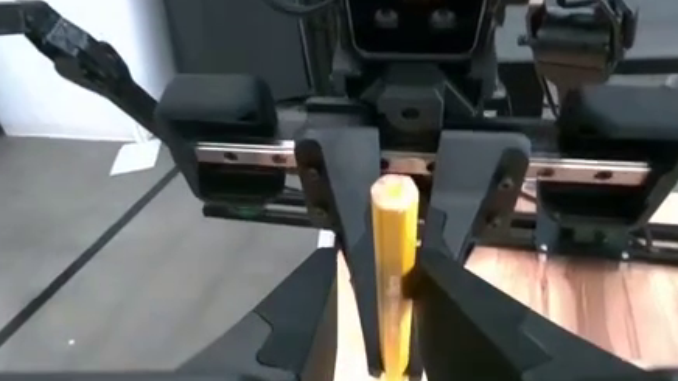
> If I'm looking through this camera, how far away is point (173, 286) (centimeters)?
I'd estimate 203.8 centimeters.
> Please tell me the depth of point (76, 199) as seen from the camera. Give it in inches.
107.0 inches or so.
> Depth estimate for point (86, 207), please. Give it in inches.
Somewhere near 104.1 inches.
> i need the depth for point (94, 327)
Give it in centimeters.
Approximately 189.9 centimeters.
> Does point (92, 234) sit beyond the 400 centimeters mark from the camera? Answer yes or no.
no
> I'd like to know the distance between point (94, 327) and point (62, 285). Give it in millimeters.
Just about 359 millimeters.
